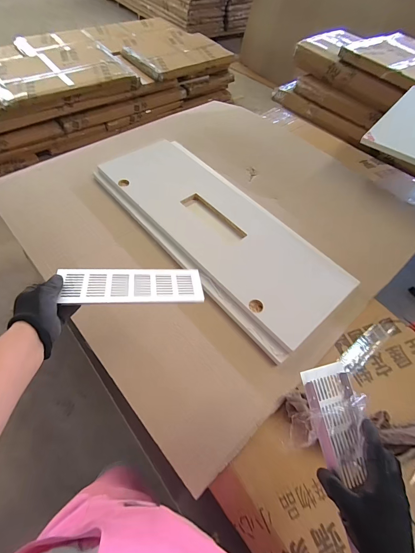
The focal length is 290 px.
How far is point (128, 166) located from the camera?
0.91 metres

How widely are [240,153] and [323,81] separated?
0.69 meters

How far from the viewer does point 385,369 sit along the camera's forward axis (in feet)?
2.18

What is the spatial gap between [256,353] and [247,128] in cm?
80.7

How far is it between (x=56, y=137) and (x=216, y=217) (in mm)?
1813

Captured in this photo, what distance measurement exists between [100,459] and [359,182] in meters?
1.43

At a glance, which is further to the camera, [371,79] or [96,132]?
[96,132]

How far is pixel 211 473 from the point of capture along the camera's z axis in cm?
52.7

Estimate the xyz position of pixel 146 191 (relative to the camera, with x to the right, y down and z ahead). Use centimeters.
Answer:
(-18.8, -26.0, 87.1)

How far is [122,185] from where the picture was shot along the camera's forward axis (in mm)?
876

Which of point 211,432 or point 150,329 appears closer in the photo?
point 211,432

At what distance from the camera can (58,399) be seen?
117.9 cm

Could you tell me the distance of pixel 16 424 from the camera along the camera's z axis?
1073 millimetres

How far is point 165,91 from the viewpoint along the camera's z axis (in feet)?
7.68

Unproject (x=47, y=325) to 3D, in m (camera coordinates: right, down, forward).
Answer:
(-0.219, 0.067, 0.388)

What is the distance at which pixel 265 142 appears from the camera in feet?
3.27

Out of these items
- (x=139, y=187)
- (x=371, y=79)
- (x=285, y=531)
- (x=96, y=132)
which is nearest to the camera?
(x=285, y=531)

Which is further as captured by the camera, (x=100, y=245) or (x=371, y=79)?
(x=371, y=79)

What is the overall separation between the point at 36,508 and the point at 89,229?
3.415 feet

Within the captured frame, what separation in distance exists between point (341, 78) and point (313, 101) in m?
0.13

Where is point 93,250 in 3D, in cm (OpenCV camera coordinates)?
(-30.8, -6.9, 76.9)

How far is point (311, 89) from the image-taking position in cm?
134.8

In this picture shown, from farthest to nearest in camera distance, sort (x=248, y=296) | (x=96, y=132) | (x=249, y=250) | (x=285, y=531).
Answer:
(x=96, y=132) > (x=249, y=250) > (x=248, y=296) > (x=285, y=531)
